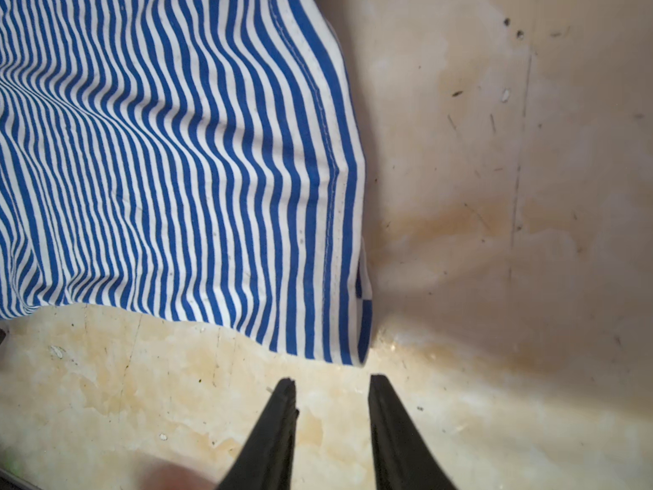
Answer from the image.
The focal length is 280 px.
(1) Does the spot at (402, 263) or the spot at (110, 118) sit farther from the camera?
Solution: The spot at (110, 118).
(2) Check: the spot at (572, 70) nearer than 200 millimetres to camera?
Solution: Yes.
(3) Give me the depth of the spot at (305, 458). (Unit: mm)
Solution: 154 millimetres.
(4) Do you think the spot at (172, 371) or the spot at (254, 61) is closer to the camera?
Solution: The spot at (254, 61).
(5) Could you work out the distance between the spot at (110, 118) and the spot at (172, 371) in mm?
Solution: 149 millimetres.
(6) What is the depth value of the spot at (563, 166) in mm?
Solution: 93 millimetres.
